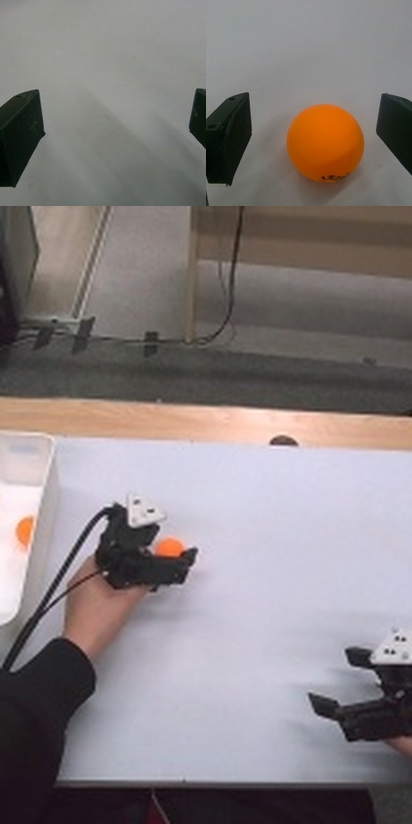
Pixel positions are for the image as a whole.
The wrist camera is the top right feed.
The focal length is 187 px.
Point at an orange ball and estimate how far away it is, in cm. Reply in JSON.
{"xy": [324, 143], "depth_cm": 8.4}
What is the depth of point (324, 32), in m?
0.182
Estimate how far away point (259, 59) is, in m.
0.157
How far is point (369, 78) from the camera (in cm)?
15.2
